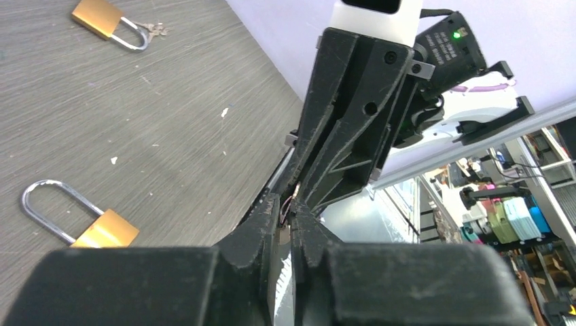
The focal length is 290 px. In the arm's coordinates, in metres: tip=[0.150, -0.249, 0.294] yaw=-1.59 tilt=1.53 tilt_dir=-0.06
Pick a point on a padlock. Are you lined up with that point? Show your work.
Padlock: at (111, 233)
Spot straight below the gripper: (102, 294)
Error right in the picture: about -0.017 m, ignoring height (the point only appears right of the landing spot because of the viewpoint)
Error up in the picture: about 0.058 m
Picture right, in the arm's axes = (cos(yaw), sin(yaw)) = (cos(-1.59), sin(-1.59)) = (-0.019, -1.000)
Picture up, in the arm's axes = (-sin(yaw), cos(yaw)) = (1.000, -0.019)
Move = error right * picture right + error up * picture up = -0.017 * (-0.019, -1.000) + 0.058 * (1.000, -0.019) = (0.058, 0.016) m
Target = tip + move = (0.150, -0.249) + (0.058, 0.016) = (0.208, -0.233) m
Distance to move = sqrt(0.058^2 + 0.016^2) = 0.060 m
Lined up (within 0.02 m)? 0.060 >= 0.02, so no
